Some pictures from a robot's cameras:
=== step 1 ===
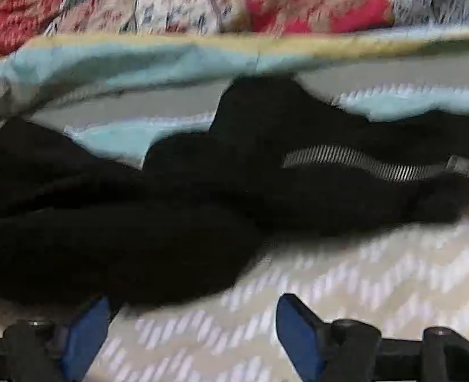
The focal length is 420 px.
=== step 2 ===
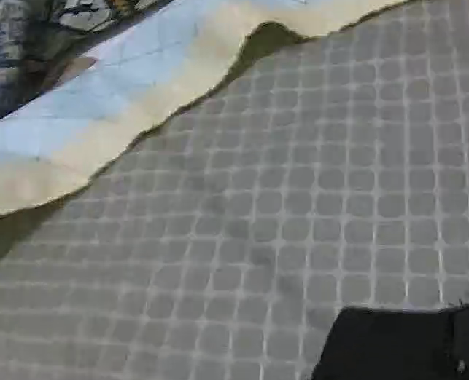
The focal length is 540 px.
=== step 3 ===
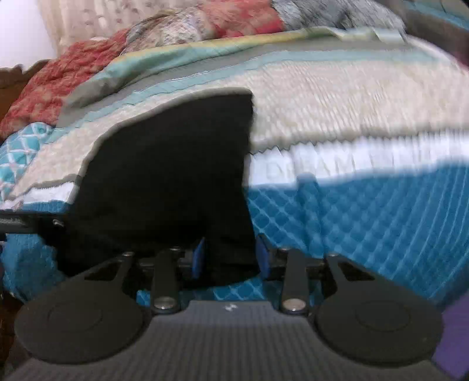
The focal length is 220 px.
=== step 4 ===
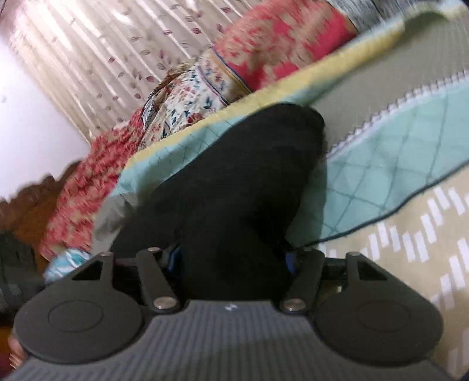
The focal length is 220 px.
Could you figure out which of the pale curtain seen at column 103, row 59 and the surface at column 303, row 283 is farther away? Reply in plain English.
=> That's the pale curtain seen at column 103, row 59.
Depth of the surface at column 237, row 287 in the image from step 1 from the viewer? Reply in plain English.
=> 25.3 cm or so.
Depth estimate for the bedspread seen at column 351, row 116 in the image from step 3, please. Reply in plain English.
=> 20.8 cm from the camera.
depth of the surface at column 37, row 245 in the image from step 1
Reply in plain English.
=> Roughly 20.9 cm from the viewpoint.
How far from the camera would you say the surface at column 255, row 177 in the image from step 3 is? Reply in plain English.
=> About 19.1 cm.
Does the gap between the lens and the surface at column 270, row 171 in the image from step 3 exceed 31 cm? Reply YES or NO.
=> NO
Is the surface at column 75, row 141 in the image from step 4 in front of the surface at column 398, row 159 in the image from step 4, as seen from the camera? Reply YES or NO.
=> NO
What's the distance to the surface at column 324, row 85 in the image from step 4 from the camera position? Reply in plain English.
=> Roughly 28.7 cm from the viewpoint.
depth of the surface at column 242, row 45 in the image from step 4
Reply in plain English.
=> Close to 37.5 cm.
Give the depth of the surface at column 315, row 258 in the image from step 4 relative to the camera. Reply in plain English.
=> 8.4 cm.
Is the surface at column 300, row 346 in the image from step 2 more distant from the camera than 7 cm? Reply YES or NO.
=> YES
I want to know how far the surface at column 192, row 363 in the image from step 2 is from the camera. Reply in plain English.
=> Maybe 16.9 cm.
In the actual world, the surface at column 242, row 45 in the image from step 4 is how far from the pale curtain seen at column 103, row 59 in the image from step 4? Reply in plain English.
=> Somewhere around 108.2 cm.
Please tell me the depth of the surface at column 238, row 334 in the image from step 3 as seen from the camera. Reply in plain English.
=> 4.5 cm, roughly.
